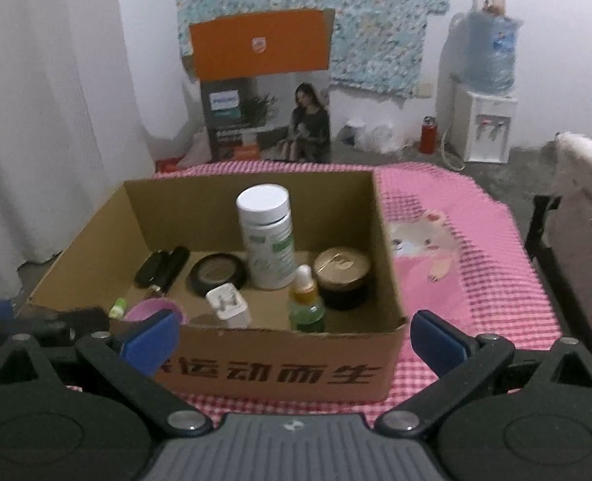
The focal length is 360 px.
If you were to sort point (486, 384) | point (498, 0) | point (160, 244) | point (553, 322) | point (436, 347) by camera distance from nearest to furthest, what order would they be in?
point (486, 384) < point (436, 347) < point (553, 322) < point (160, 244) < point (498, 0)

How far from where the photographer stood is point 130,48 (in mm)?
1184

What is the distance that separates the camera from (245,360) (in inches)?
10.01

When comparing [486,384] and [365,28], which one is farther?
[365,28]

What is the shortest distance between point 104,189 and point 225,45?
843 millimetres

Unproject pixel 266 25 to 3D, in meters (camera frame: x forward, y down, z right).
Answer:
(0.988, -0.663, -0.090)

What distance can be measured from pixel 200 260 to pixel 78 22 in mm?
1302

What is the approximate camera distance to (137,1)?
1.162 meters

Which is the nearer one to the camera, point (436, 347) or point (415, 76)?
point (436, 347)

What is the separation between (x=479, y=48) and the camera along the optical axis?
1.353 m

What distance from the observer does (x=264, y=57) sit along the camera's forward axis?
3.477 feet

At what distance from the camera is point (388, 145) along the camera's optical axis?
1683 mm

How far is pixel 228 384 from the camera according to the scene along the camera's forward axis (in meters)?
0.282

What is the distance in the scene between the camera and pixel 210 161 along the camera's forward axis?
141.4 centimetres

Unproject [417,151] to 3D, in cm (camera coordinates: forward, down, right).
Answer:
(172.1, -44.1, 61.0)

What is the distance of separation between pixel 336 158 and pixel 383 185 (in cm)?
116.1

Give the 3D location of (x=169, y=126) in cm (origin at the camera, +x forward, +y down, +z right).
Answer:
(156.5, -52.4, -58.5)

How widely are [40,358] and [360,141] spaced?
1.790 metres

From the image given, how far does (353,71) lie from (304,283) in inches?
64.45

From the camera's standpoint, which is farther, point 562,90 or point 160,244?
point 562,90

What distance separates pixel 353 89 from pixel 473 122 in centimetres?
62.1

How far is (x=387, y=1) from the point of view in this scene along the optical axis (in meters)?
1.421

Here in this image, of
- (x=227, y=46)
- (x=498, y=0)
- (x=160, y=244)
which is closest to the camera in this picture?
(x=160, y=244)
